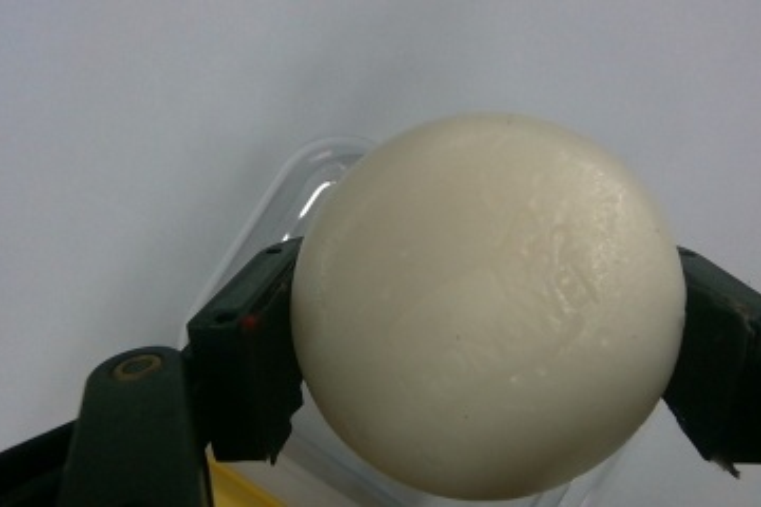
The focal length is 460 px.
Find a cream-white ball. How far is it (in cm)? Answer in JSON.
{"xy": [491, 292], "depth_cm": 6.7}
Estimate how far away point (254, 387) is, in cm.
6.9
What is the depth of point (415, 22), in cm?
16.0
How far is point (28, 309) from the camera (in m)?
0.164
